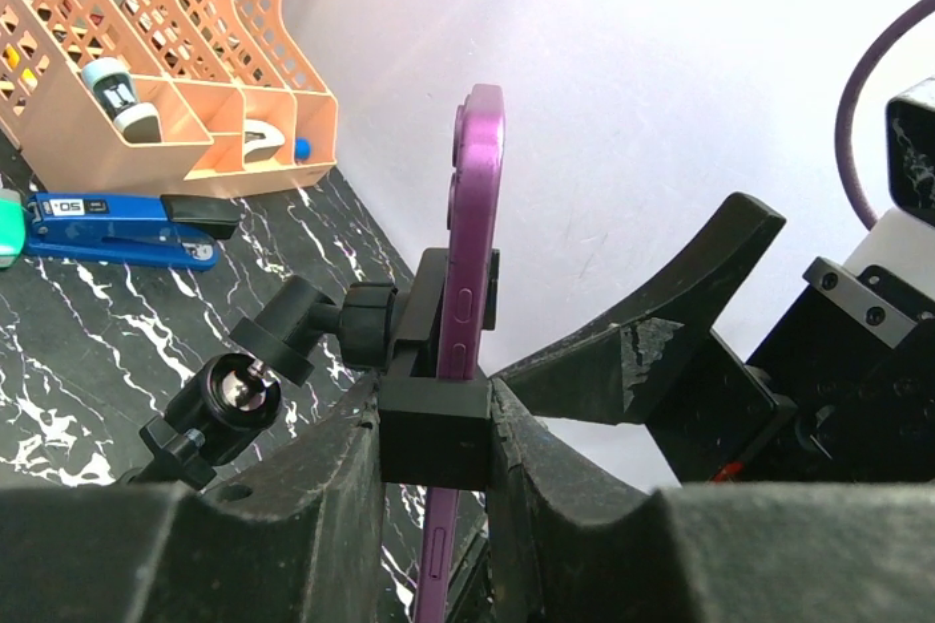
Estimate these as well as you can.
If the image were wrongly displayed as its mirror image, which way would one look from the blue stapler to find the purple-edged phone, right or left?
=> left
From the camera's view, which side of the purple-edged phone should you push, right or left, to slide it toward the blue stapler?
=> right
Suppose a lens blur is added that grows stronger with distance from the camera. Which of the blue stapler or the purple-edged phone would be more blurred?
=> the blue stapler
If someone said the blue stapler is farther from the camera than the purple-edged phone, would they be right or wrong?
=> right
